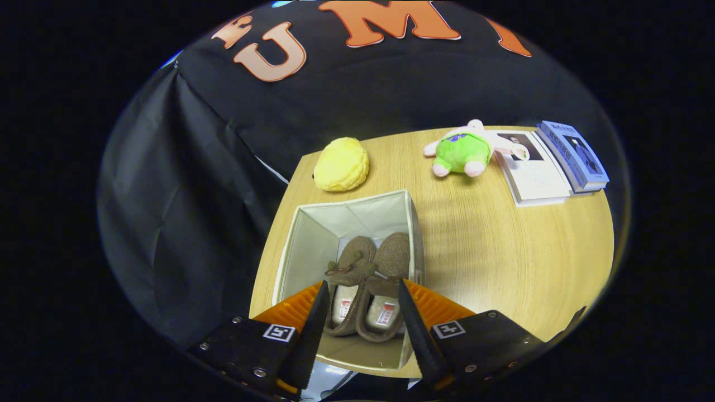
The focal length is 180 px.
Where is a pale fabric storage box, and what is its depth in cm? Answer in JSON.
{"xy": [313, 229], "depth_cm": 30.8}
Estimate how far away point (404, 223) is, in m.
0.302
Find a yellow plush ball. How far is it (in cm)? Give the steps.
Location: (342, 164)
Edge pixels: (315, 164), (369, 164)
Span in pixels = 369 - 315 = 54 px
Real span ~ 13.6 cm
Depth = focal length * real span / span in pixels = 180 * 13.6 / 54 = 45.3 cm
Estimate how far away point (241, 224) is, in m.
0.749
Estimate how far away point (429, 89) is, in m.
0.452
